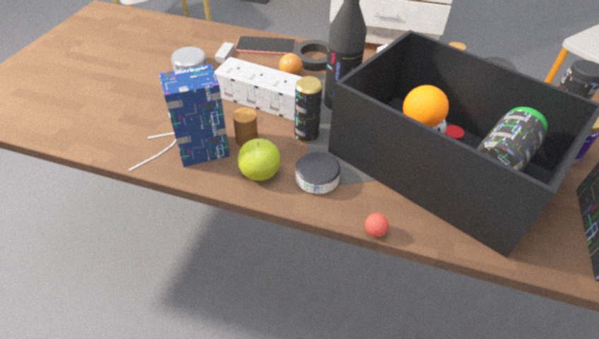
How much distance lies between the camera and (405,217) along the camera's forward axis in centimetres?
74.1

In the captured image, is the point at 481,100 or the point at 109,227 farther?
the point at 109,227

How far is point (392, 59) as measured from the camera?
0.849 metres

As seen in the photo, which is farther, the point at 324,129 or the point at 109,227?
the point at 109,227

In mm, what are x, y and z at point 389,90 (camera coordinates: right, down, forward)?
(203, -179, 922)

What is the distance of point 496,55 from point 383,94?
1988 millimetres

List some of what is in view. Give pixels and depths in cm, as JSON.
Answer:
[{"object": "ball", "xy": [376, 224], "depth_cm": 68.4}, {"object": "box", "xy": [196, 114], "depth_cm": 73.2}, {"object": "jar", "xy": [516, 138], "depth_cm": 67.2}, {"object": "can", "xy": [188, 58], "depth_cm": 101.6}]

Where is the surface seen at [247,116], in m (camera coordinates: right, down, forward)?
(-0.103, -0.105, 0.817)

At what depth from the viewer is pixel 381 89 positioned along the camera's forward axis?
882 mm

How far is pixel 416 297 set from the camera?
142.8 cm

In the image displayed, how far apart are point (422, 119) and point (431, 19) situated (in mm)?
1493

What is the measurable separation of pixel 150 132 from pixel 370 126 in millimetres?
471

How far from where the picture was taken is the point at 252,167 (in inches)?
29.27

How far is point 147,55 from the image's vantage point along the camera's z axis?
1.084 metres

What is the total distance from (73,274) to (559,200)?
4.914ft

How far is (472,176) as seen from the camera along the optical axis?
0.637m

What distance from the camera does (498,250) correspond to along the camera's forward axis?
688mm

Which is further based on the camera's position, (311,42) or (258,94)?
(311,42)
